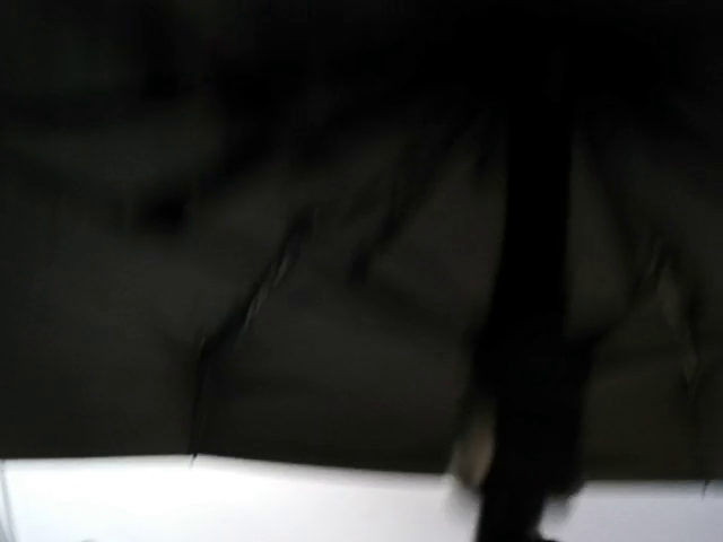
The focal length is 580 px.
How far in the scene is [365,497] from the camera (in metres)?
0.636
